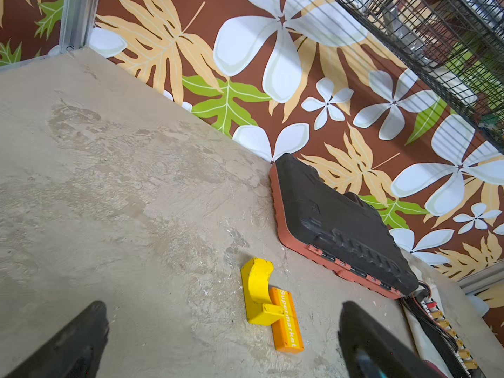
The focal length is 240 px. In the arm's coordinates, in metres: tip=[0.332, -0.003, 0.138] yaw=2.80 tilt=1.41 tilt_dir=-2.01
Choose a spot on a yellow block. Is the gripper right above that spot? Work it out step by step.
Yellow block: pixel (263, 312)
Going straight down, the gripper lands: below the picture
Gap right in the picture ≈ 0.108 m
Gap up in the picture ≈ 0.067 m
Picture right, in the arm's axes = (cos(yaw), sin(yaw)) = (cos(2.80), sin(2.80)) = (-0.942, 0.335)
Picture up, in the arm's axes = (-sin(yaw), cos(yaw)) = (-0.335, -0.942)
Move = gap right · picture right + gap up · picture up = 0.108 · (-0.942, 0.335) + 0.067 · (-0.335, -0.942) = (-0.124, -0.027) m
New position = tip + move = (0.332, -0.003) + (-0.124, -0.027) = (0.208, -0.030) m
Distance to move = √((-0.124)² + (-0.027)²) = 0.127 m
Lined up (within 0.02 m)? 0.127 ≥ 0.02, so no
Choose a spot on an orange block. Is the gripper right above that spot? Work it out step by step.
Orange block: pixel (288, 343)
Going straight down, the gripper lands: below the picture
Gap right in the picture ≈ 0.145 m
Gap up in the picture ≈ 0.052 m
Picture right, in the arm's axes = (cos(yaw), sin(yaw)) = (cos(2.80), sin(2.80)) = (-0.942, 0.335)
Picture up, in the arm's axes = (-sin(yaw), cos(yaw)) = (-0.335, -0.942)
Move = gap right · picture right + gap up · picture up = 0.145 · (-0.942, 0.335) + 0.052 · (-0.335, -0.942) = (-0.154, 0.000) m
New position = tip + move = (0.332, -0.003) + (-0.154, 0.000) = (0.178, -0.003) m
Distance to move = √((-0.154)² + 0.000²) = 0.154 m
Lined up (within 0.02 m)? 0.154 ≥ 0.02, so no
